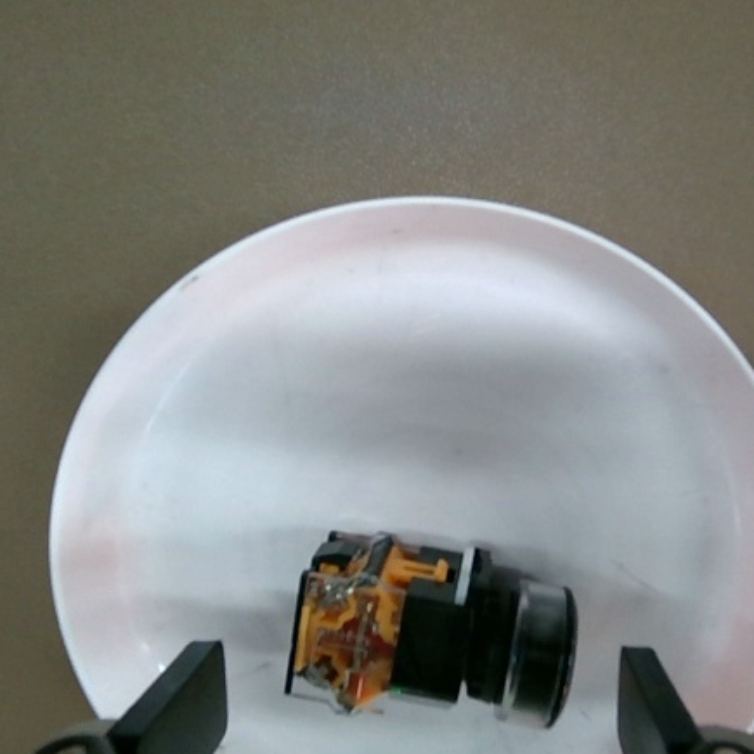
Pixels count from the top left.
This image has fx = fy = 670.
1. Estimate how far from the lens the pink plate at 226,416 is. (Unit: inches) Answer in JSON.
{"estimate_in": 6.6}
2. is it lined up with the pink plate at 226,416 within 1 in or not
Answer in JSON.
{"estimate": false}
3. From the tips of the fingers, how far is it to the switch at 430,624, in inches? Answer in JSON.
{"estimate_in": 0.6}
